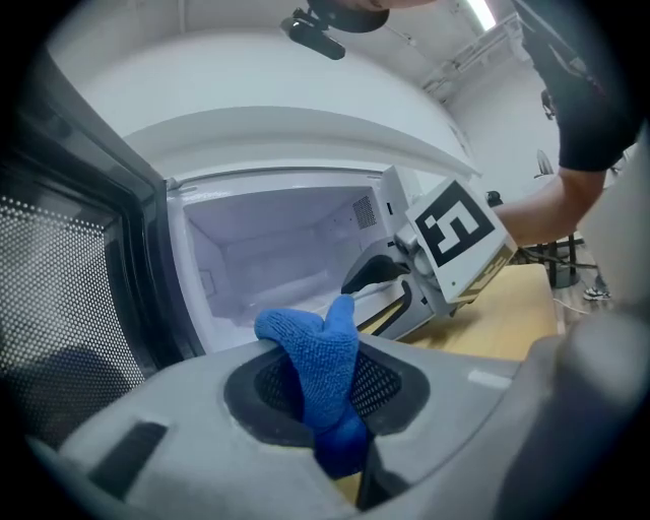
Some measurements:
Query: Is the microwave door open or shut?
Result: Open
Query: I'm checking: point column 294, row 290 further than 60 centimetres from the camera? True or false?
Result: False
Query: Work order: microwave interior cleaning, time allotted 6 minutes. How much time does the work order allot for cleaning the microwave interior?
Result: 6 minutes
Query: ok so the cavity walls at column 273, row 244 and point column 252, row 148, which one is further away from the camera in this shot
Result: Point column 252, row 148
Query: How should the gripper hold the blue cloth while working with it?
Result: Firmly, by its bunched-up middle
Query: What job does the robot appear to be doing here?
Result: It seems to be wiping out a microwave with a blue cloth.
